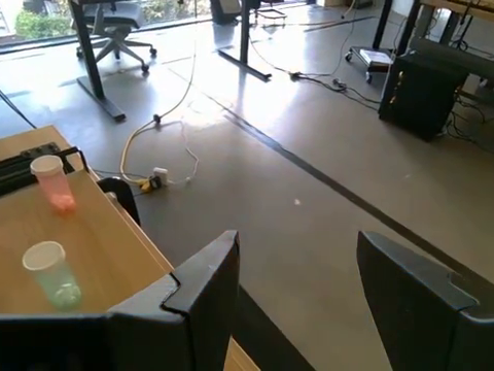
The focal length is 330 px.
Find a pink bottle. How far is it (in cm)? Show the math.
Pixel: (46, 168)
Opposite edges: (43, 155), (62, 212)
Apparent size = √((62 − 43)² + (212 − 155)²) = 60 px
True size ≈ 6.4 cm
Depth = focal length × true size / apparent size = 330 × 6.4 / 60 = 35.2 cm
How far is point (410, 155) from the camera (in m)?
2.305
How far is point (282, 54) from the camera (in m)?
3.494
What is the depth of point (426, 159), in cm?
229.0
